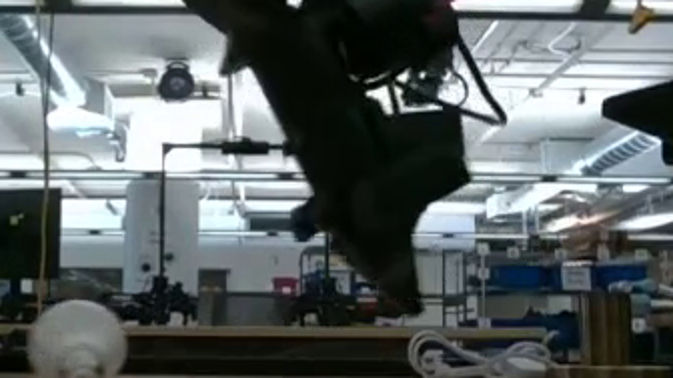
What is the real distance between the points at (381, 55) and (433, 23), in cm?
4.1
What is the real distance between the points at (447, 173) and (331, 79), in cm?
10.4
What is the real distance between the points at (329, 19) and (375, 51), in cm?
3.7
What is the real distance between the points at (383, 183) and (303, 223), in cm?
14.8
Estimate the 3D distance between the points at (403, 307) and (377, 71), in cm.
16.0
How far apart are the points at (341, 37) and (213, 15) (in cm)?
9.0
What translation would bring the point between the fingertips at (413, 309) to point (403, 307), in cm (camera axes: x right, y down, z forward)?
-0.9, -0.2, -0.8
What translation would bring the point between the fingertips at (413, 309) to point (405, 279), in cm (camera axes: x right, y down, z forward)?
-0.9, -2.1, -1.3
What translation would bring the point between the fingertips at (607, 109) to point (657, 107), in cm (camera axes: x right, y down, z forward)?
2.1, 0.3, -1.6
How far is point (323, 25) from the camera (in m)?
0.42
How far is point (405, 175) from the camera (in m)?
0.35
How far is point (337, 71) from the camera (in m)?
0.41
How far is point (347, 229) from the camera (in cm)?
45.5
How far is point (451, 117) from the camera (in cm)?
43.2
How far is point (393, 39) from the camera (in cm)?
42.1
